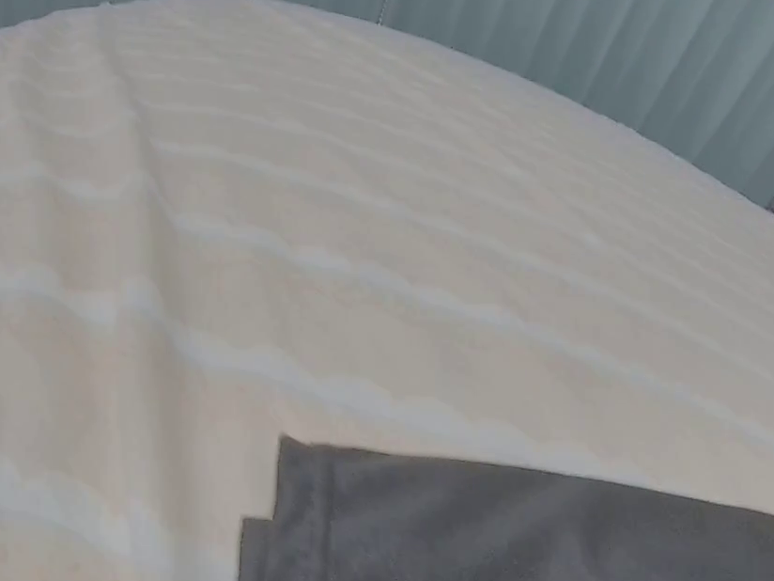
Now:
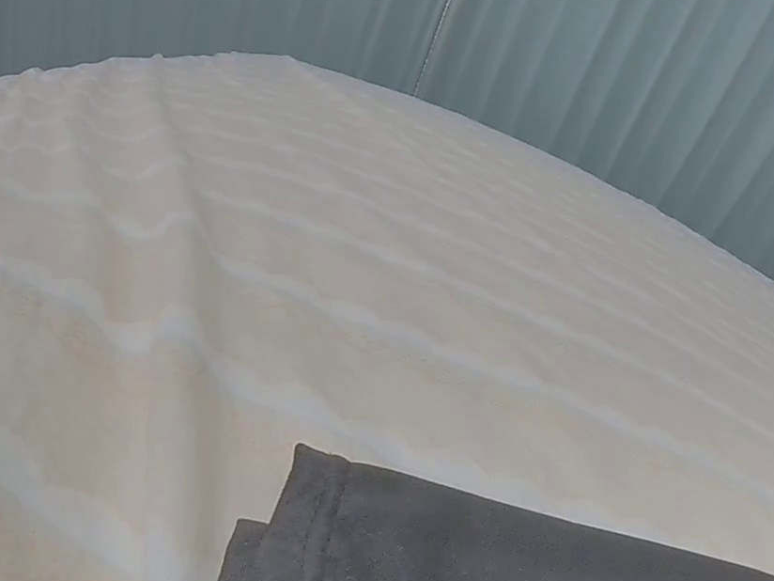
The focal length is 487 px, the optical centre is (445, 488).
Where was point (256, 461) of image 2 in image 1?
[232, 427]
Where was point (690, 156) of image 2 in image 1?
[671, 78]
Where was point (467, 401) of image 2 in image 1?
[444, 348]
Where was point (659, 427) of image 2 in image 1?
[642, 364]
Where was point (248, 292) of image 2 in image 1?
[211, 249]
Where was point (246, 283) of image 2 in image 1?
[209, 239]
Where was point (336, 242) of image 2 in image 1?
[301, 186]
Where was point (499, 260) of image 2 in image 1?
[473, 195]
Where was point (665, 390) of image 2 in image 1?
[647, 325]
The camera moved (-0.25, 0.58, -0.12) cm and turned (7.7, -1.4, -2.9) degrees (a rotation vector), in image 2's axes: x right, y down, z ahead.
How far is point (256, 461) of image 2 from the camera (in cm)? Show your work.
Same point in image 1: (232, 427)
Lens distortion: too large to triangulate
Depth: about 14.2 cm
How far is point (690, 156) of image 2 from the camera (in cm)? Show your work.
Same point in image 1: (671, 78)
Lens distortion: too large to triangulate
Depth: about 113.6 cm
